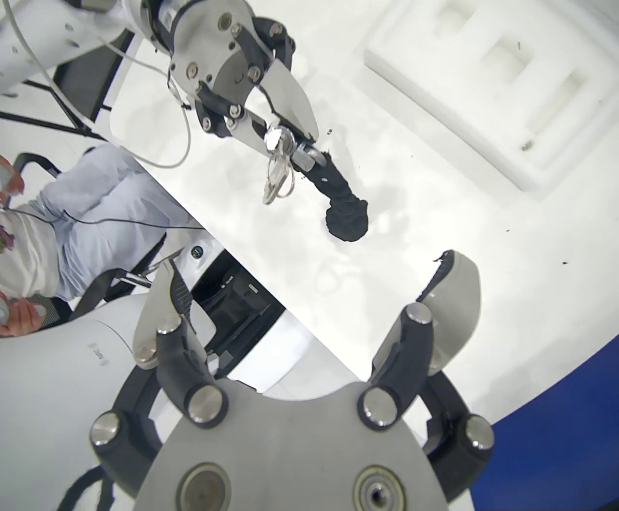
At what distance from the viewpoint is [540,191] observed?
0.30 meters

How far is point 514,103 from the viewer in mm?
268

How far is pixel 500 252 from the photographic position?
1.062ft

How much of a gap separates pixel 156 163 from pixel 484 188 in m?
0.61

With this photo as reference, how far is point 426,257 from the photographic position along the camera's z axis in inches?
14.02

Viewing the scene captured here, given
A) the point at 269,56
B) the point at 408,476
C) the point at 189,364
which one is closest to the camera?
the point at 408,476

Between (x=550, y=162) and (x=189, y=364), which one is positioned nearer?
(x=189, y=364)

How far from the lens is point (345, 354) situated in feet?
1.38

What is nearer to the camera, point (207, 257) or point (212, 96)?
point (212, 96)

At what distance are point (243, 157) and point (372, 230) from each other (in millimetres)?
267

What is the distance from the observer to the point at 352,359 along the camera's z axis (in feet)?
1.36

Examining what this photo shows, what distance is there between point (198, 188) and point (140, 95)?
0.832 ft

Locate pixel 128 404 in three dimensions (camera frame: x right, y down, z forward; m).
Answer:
(-0.055, 0.049, 0.068)

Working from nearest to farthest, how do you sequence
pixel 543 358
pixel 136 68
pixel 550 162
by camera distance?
1. pixel 550 162
2. pixel 543 358
3. pixel 136 68

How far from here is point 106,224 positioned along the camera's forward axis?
64.7 centimetres

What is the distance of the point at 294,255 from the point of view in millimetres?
424

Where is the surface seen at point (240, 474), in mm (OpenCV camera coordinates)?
(-13, 46, 44)

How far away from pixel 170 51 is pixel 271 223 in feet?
0.93

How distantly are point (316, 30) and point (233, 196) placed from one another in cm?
31.1

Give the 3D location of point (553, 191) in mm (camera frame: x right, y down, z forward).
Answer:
(348, -76, 292)

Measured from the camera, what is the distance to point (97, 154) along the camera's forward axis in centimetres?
65.0

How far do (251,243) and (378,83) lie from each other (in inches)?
13.45

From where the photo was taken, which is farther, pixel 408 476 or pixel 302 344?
pixel 302 344
